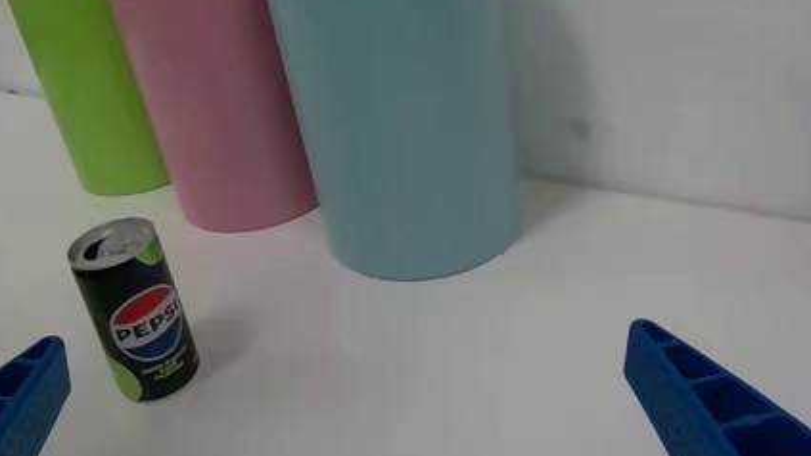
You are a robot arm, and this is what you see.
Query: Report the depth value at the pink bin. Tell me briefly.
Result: 554mm.
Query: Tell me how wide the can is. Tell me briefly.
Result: Somewhere near 50mm.
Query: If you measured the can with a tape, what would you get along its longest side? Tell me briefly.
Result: I'd guess 111mm.
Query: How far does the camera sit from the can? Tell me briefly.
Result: The can sits about 424mm away.
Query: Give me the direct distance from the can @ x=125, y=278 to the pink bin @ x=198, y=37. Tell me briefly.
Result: Best guess: 201mm.
